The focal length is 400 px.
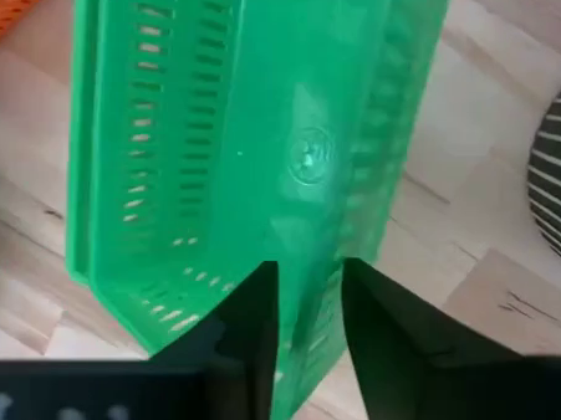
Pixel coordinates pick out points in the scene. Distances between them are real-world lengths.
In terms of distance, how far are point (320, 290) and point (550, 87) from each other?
0.155 m

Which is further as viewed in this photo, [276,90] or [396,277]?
[396,277]

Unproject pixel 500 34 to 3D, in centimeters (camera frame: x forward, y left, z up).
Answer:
(17.9, -9.7, 7.8)

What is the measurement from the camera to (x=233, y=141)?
0.193 meters

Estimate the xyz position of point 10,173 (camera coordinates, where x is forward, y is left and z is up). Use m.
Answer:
(0.234, 0.160, 0.022)

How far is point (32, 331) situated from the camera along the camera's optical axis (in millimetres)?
265

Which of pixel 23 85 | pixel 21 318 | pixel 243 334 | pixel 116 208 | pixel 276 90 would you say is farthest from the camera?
pixel 21 318

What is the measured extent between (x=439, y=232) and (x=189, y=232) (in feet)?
0.412

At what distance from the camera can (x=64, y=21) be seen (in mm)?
204

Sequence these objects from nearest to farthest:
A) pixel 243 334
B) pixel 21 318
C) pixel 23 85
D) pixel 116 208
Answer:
pixel 243 334
pixel 116 208
pixel 23 85
pixel 21 318

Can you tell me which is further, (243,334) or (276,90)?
(276,90)

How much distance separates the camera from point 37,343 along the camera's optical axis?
267mm

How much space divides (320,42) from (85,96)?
0.096 meters

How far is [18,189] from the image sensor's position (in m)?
0.236

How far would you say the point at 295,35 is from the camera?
174mm

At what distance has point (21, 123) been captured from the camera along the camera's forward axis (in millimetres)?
224

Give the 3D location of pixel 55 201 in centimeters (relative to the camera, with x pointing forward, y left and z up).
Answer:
(23.5, 13.3, 0.5)

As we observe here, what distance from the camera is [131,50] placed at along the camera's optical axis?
148 millimetres

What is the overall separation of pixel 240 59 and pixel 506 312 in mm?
188

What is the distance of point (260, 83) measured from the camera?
0.184m

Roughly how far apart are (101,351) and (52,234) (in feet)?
0.272

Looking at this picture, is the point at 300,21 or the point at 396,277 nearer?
the point at 300,21

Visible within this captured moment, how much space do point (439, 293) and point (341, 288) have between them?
137mm
